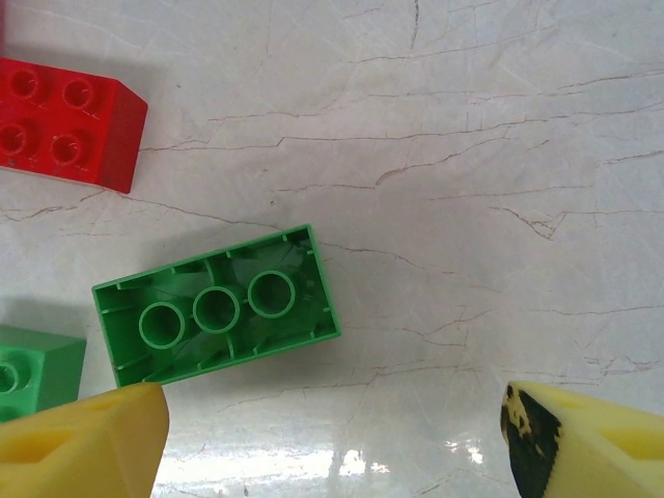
On the horizontal interval spanning the centers of the green brick at [247, 301] and the red lego at [70, 125], which end, left or right, is the green brick at [247, 301] at? Answer: right
If someone pokes the right side of the green brick at [247, 301] from the camera's perspective, does it slide farther or closer with respect to the red lego at [70, 125]? Answer: closer
